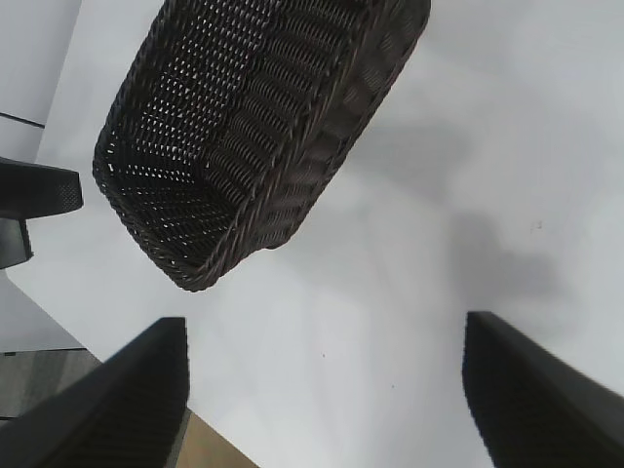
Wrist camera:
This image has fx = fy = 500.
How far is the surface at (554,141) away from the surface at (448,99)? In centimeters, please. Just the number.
8.2
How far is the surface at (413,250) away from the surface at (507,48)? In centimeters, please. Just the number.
15.4
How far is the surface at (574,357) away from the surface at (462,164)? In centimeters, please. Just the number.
13.9
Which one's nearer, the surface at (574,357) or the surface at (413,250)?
surface at (574,357)
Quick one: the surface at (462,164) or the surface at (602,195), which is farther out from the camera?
surface at (462,164)
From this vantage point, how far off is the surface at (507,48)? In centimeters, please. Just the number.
34.9
